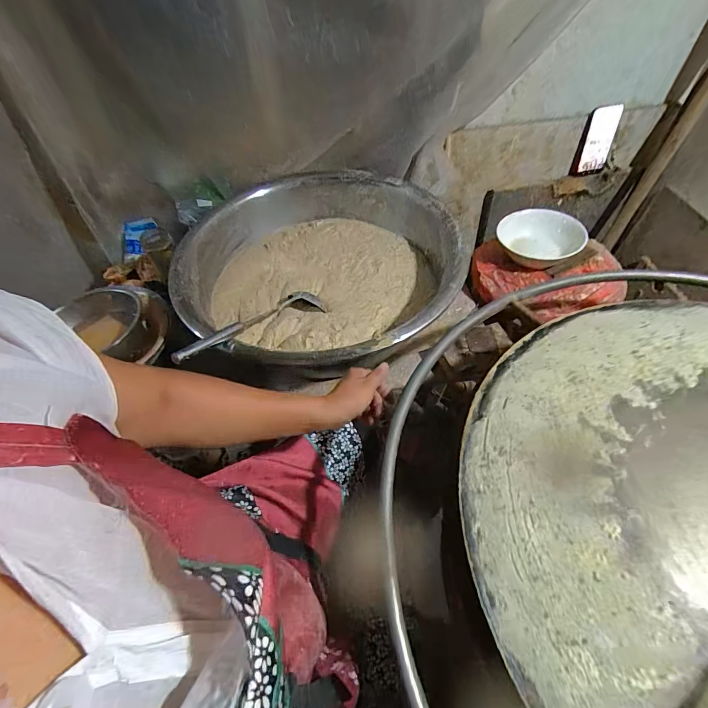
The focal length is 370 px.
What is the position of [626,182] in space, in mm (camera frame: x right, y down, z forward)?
(769, -482, 1040)

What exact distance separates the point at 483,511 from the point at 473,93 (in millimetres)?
886

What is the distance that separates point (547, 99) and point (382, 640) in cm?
120.3

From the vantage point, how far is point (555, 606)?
0.353 metres

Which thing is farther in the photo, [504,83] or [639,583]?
[504,83]

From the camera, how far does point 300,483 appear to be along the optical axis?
585mm

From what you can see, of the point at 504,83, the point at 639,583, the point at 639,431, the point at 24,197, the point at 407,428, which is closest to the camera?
the point at 639,583

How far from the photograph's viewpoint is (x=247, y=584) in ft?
0.653

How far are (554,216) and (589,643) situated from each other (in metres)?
0.821

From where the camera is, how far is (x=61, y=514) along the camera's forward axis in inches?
7.00

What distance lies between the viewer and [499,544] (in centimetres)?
38.9

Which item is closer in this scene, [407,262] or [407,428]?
[407,262]

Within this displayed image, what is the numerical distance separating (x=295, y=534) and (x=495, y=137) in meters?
1.013

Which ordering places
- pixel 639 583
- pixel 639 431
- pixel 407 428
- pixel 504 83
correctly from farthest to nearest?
pixel 407 428, pixel 504 83, pixel 639 431, pixel 639 583

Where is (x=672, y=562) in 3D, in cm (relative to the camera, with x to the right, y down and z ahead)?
(31.6, 20.7, 36.6)

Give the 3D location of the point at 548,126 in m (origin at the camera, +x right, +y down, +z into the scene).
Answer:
(0.494, -0.579, 0.939)

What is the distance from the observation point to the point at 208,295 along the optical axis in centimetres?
85.6

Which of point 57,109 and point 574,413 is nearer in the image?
point 574,413

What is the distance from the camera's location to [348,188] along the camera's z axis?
3.152 feet

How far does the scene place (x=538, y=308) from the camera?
80.0cm

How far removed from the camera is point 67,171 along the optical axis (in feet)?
3.024

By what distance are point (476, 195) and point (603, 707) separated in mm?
1043

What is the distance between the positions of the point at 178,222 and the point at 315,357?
2.207 ft
